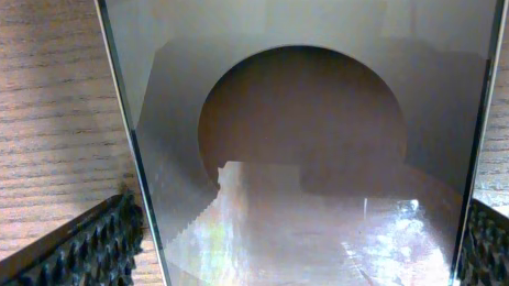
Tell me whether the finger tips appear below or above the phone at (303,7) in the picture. below
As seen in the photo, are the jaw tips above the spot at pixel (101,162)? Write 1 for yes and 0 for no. 0
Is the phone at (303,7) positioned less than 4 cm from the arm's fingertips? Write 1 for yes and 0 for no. 0
